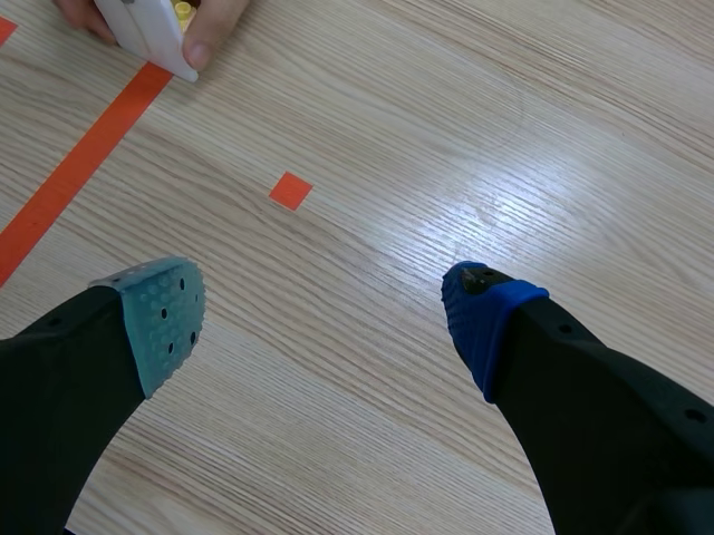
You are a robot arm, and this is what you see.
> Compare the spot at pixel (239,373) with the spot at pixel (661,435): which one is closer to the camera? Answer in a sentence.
Looking at the spot at pixel (239,373) and the spot at pixel (661,435), what sits nearer the lens is the spot at pixel (661,435).
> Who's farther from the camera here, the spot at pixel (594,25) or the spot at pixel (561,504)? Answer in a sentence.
Between the spot at pixel (561,504) and the spot at pixel (594,25), the one that lies farther from the camera is the spot at pixel (594,25).
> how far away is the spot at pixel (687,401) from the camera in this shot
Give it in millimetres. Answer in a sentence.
In this image, the depth of the spot at pixel (687,401) is roughly 66mm.
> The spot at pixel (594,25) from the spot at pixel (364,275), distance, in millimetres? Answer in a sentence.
The distance of the spot at pixel (594,25) from the spot at pixel (364,275) is about 278mm.
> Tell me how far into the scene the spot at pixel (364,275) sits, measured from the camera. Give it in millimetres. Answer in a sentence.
The spot at pixel (364,275) lies at roughly 263mm from the camera.
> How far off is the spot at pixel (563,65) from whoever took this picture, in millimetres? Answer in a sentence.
From where the picture was taken, the spot at pixel (563,65) is about 324mm away.
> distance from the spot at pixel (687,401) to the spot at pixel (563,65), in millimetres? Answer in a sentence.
In the real scene, the spot at pixel (687,401) and the spot at pixel (563,65) are separated by 326mm, point to point.
